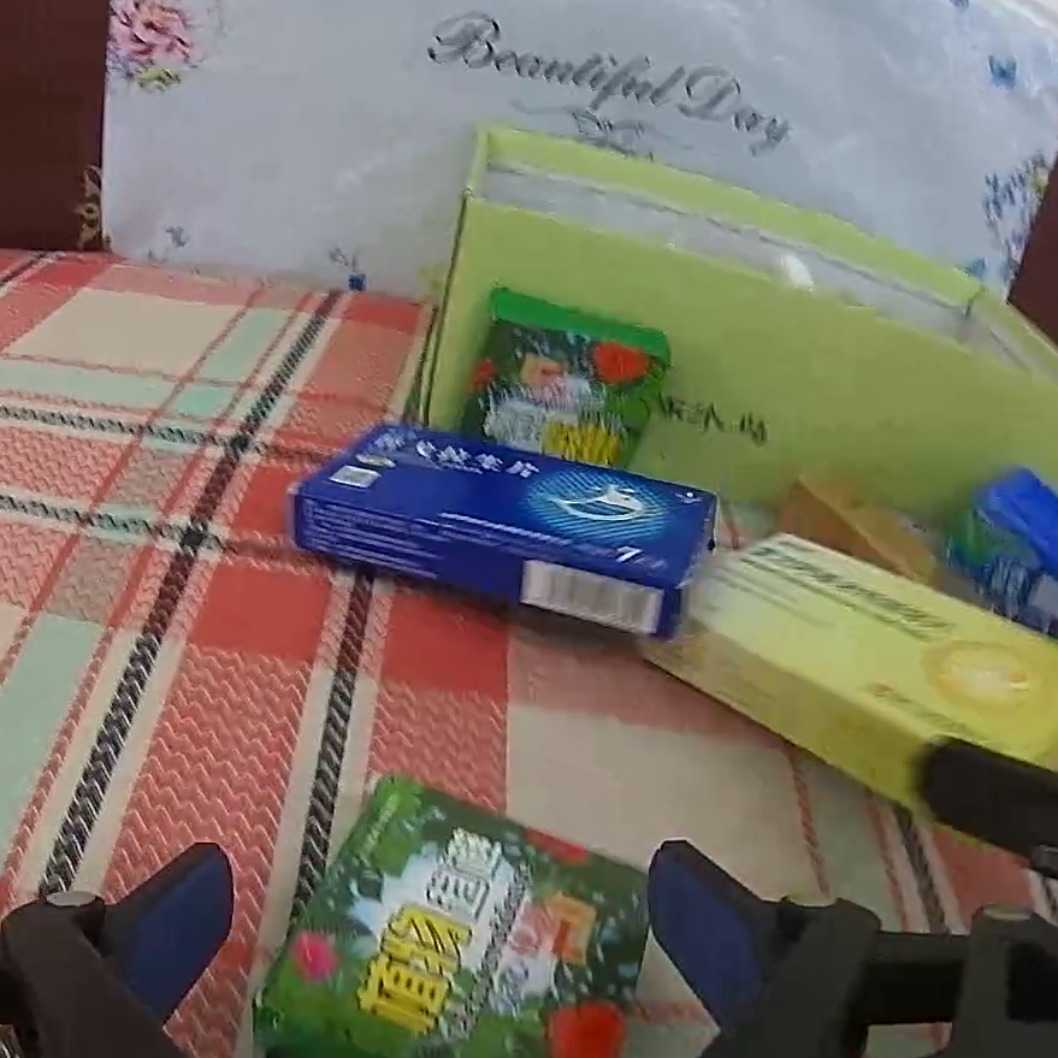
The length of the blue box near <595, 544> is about one hundred seven millimetres.
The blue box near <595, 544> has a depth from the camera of two hundred thirty millimetres.
